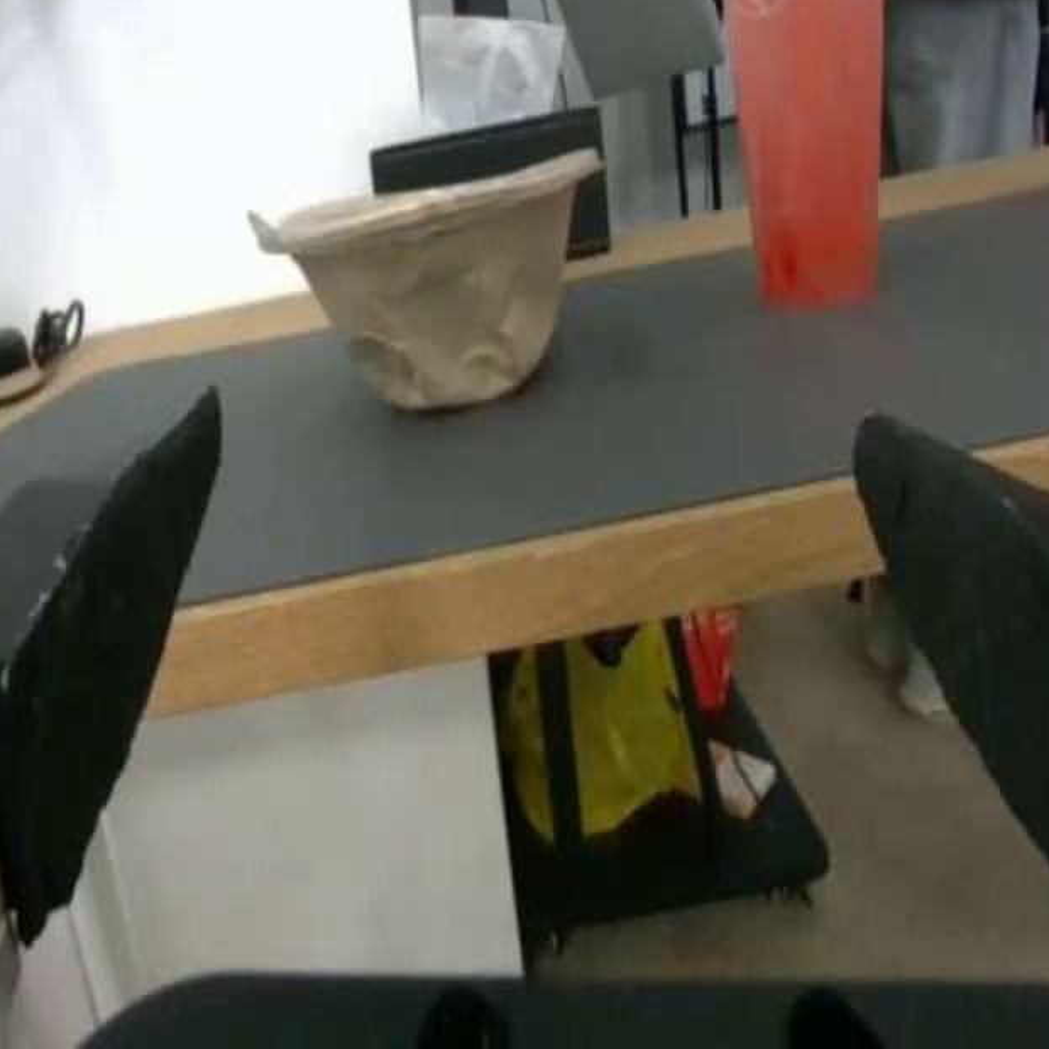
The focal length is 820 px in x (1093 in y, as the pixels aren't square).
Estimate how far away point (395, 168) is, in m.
0.692
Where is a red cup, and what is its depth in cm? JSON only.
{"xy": [802, 51], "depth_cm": 37.0}
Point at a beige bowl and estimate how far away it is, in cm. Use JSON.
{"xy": [442, 280], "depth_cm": 30.7}
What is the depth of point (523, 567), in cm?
23.7
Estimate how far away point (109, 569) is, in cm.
9.6
